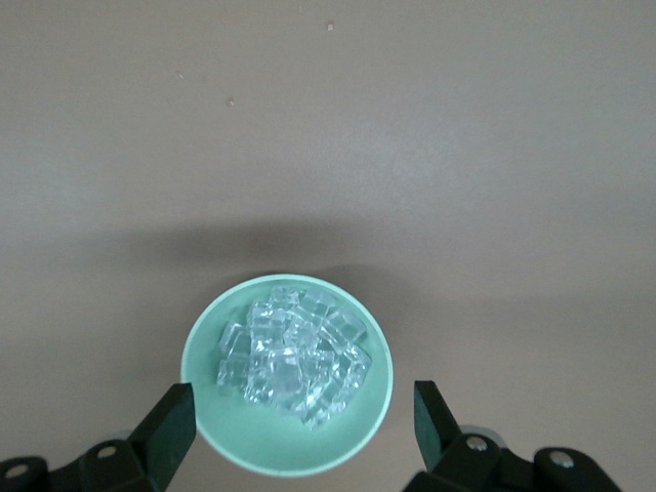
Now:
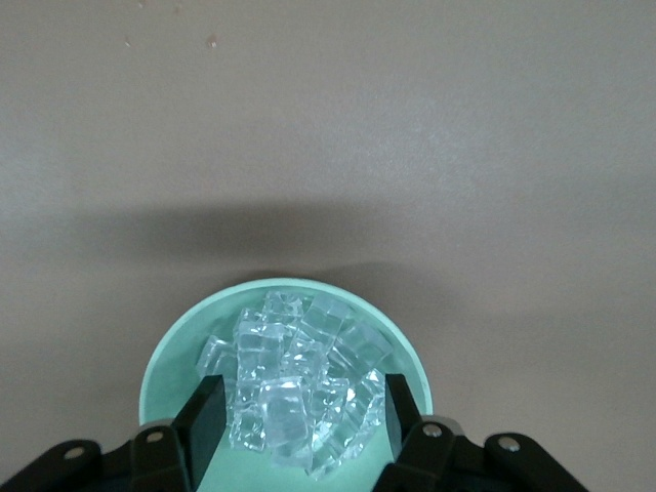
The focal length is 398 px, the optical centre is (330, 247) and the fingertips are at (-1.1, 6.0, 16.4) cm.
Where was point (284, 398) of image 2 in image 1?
[285, 362]
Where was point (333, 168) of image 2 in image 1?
[321, 193]
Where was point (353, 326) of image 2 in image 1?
[336, 311]
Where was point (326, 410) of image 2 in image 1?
[317, 374]
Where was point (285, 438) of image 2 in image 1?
[286, 395]
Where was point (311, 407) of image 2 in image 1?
[305, 371]
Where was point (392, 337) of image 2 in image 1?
[364, 318]
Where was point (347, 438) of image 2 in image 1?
[333, 396]
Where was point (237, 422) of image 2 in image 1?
[250, 385]
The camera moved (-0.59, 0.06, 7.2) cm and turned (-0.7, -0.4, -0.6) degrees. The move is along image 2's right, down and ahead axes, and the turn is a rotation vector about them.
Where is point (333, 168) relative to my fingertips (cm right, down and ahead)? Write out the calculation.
Match in image 1: (321, 193)
Lens distortion: small
Corrected for the turn = (321, 193) rotated by (0.7, 0.4, 0.6) degrees = (324, 188)
Disparity in y = 188 - 168 = 20 px
Pixels from centre = 188 - 247 = -59 px
Depth = (focal length · move down - pixels from centre · move ahead) / disparity = (398 · 0.06 - (-59) · 7.2) / 20 = (23.88 - (-424.8)) / 20 = 448.68 / 20 = 22.4 cm
Right of the camera = (x - centre x) · depth / focal length = (333 - 330) · 22.4 / 398 = 0.2 cm
Down from the camera = (y - centre y) · depth / focal length = (168 - 247) · 22.4 / 398 = -4.4 cm
From the fingertips = (right, down, depth) - fingertips = (0.2, -4.4, 22.4) - (-1.1, 6.0, 16.4) = (1.3, -10.4, 6.0) cm
Would closing now pinch that exact spot? no
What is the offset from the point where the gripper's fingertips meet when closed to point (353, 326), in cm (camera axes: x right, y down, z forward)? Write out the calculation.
Match in image 1: (336, 311)
Lens distortion: small
Corrected for the turn = (336, 311) rotated by (0.7, 0.4, 0.6) degrees = (338, 306)
Disparity in y = 306 - 326 = -20 px
Pixels from centre = 306 - 247 = 59 px
Depth = (focal length · move down - pixels from centre · move ahead) / disparity = (398 · 0.06 - 59 · 7.2) / (-20) = (23.88 - 424.8) / (-20) = -400.92 / (-20) = 20.0 cm
Right of the camera = (x - centre x) · depth / focal length = (353 - 330) · 20.0 / 398 = 1.2 cm
Down from the camera = (y - centre y) · depth / focal length = (326 - 247) · 20.0 / 398 = 4.0 cm
From the fingertips = (right, down, depth) - fingertips = (1.2, 4.0, 20.0) - (-1.1, 6.0, 16.4) = (2.3, -2.0, 3.6) cm
Would closing now pinch that exact spot? no
